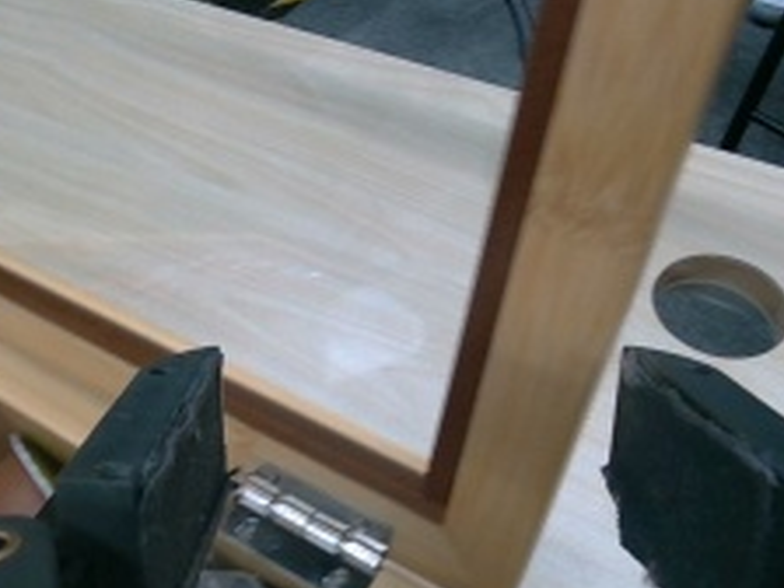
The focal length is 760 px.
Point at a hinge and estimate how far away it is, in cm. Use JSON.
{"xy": [288, 523], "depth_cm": 17.4}
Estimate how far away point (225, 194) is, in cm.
34.5
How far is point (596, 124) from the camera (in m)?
0.10
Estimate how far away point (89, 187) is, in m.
0.35
